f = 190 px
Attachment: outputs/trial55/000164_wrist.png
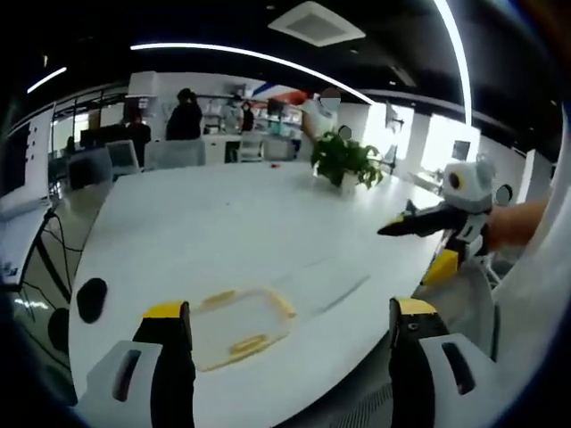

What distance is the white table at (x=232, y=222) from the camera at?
~20.9 inches
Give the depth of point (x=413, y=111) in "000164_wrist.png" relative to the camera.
~165.3 inches
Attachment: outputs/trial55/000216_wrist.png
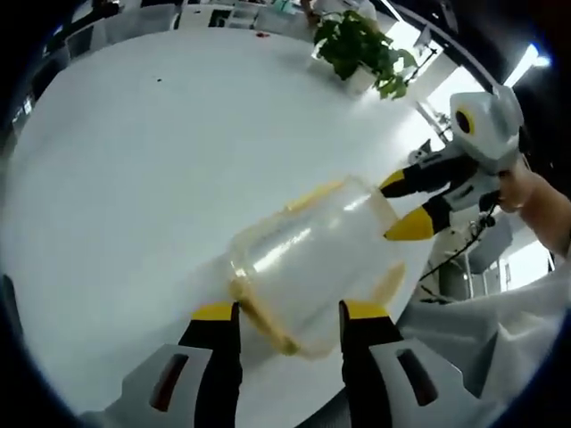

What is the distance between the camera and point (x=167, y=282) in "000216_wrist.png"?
~5.6 inches
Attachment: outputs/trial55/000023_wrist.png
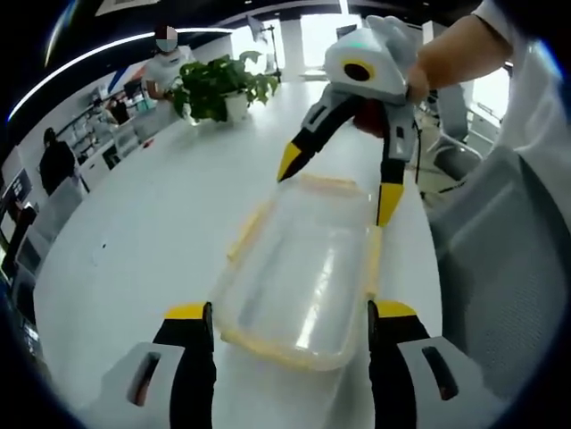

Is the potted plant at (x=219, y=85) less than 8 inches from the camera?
no
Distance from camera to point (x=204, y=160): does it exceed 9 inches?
yes
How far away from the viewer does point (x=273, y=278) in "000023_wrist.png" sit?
~7.9 inches
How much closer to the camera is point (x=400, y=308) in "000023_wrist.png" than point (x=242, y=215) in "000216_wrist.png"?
4.8 inches
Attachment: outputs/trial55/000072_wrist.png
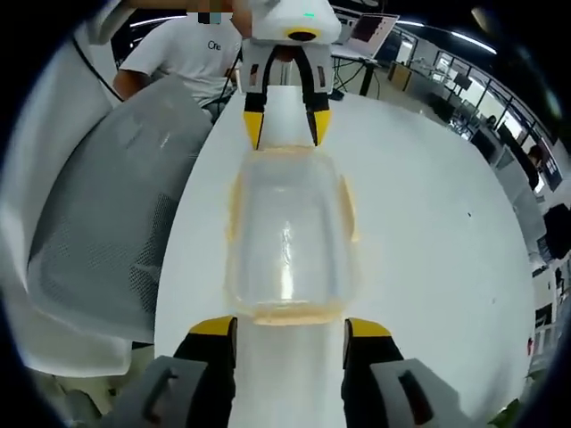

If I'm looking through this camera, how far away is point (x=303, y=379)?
~6.1 inches
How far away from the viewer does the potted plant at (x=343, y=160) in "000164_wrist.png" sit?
~31.9 inches
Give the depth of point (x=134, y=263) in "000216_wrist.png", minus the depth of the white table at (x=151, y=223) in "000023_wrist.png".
-6.1 inches
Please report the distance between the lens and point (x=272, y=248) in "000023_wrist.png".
~8.4 inches
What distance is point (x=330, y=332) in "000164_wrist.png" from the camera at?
~10.4 inches
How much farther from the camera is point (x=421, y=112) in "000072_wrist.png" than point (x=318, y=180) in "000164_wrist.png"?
56.1 inches
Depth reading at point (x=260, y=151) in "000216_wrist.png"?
~9.9 inches
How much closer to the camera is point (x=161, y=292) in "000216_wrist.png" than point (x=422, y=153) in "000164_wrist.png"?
165.1 inches
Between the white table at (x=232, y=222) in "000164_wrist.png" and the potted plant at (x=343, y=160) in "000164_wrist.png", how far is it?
~22.0 inches
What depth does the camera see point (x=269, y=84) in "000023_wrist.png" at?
~23.5 inches
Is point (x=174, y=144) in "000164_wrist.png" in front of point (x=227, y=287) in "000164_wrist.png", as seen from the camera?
no
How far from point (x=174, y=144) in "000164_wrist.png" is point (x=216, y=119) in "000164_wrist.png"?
~149.4 inches
